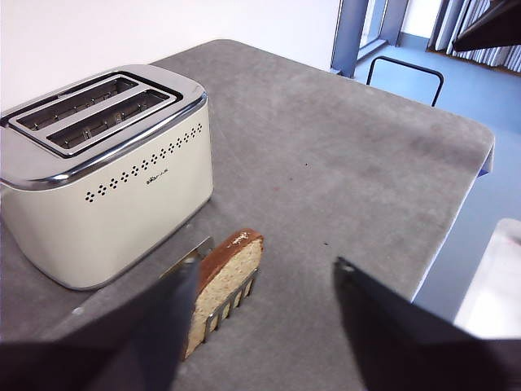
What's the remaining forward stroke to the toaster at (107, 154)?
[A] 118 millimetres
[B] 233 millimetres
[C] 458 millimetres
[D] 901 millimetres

[B] 233 millimetres

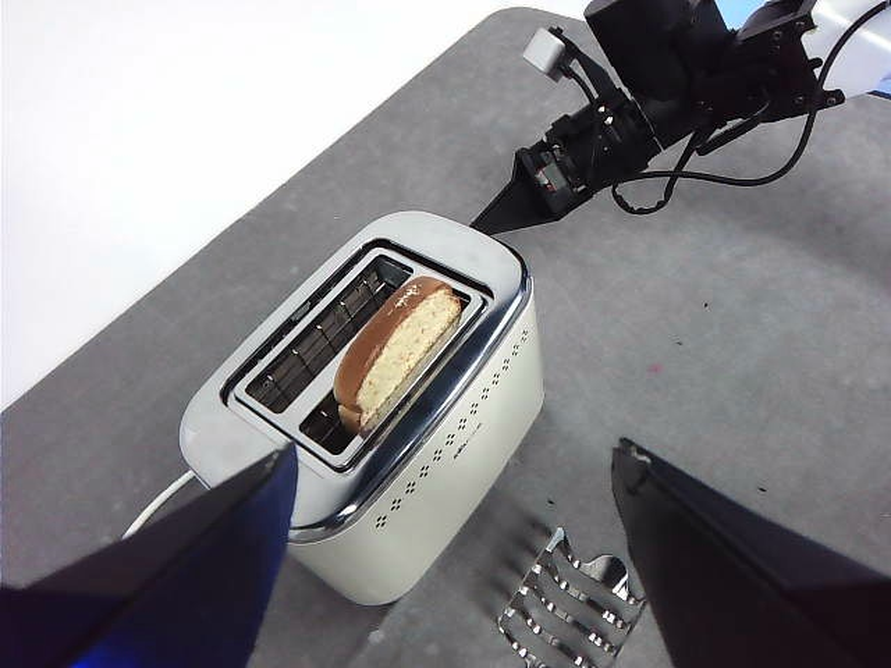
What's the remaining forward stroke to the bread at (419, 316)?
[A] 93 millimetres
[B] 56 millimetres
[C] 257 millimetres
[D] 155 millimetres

[C] 257 millimetres

